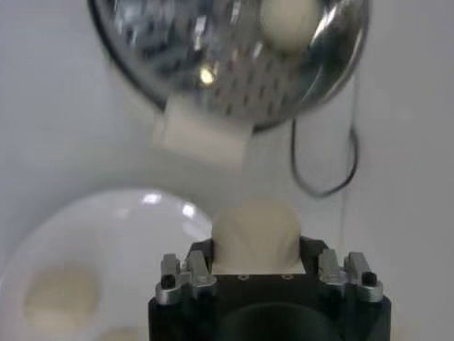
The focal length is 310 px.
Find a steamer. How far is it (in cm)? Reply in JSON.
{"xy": [224, 56], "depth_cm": 35.0}
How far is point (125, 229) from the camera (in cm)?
43.0
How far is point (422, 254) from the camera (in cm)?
64.2
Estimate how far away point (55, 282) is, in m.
0.394
